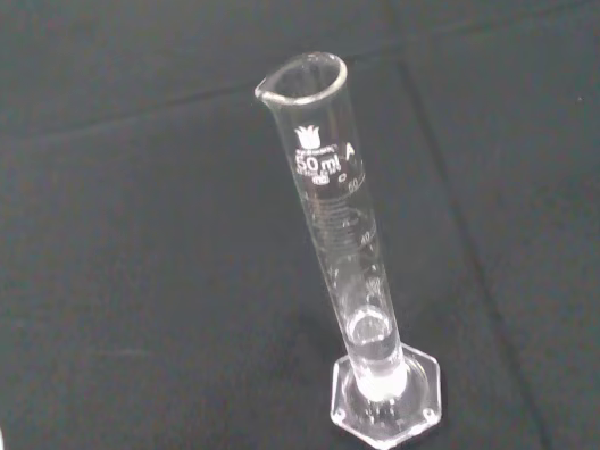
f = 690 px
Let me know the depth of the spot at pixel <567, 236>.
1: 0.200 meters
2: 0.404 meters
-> 2
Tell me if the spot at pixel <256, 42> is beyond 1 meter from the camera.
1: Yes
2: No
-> 2
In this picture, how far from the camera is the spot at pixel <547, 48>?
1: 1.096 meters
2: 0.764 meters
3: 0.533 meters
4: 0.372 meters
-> 3
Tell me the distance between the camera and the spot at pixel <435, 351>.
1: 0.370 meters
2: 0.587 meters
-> 1
